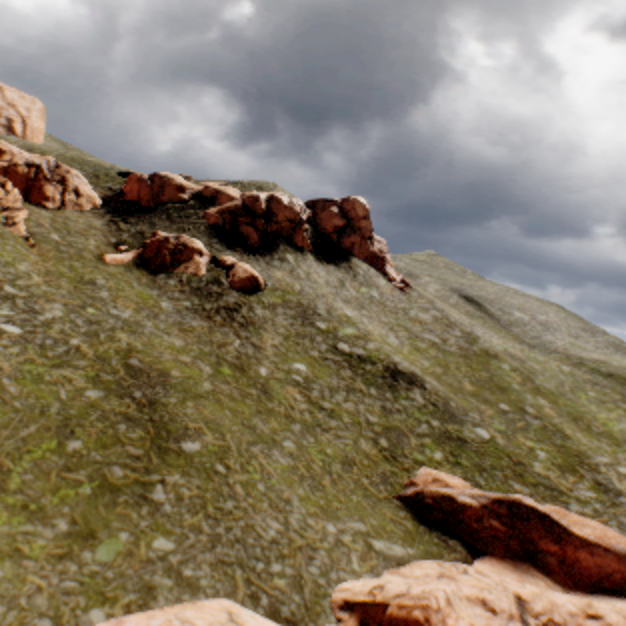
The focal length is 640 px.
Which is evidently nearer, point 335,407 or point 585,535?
point 585,535

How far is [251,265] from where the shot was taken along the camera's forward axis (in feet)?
204

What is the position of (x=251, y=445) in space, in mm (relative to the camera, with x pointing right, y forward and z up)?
(-3666, 39887, -7457)

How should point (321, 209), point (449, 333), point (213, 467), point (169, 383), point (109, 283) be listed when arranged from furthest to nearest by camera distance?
point (321, 209), point (449, 333), point (109, 283), point (169, 383), point (213, 467)

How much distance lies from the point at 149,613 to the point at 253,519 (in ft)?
38.1

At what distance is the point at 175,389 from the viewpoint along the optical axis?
42.8 m

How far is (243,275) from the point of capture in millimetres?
57523

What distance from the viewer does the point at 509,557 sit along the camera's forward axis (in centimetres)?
3933

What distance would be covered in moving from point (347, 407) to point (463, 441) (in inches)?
347

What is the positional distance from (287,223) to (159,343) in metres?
23.6

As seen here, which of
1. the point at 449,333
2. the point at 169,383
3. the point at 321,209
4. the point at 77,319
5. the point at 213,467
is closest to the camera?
the point at 213,467

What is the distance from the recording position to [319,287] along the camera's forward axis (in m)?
64.2

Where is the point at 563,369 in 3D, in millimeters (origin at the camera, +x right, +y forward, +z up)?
(26413, 69516, -5375)

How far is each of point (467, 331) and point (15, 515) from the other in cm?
4897

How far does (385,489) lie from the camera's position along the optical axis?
1654 inches

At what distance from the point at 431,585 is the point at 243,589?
853 cm

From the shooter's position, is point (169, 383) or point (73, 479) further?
point (169, 383)

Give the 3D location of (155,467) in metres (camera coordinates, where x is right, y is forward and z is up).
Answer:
(-8.34, 35.73, -7.78)

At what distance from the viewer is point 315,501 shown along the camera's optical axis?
3783 cm

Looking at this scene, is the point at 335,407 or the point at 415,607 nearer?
the point at 415,607

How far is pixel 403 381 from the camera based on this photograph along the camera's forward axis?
5321 centimetres

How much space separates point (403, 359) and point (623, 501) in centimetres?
1889

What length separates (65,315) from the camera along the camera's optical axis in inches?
1838
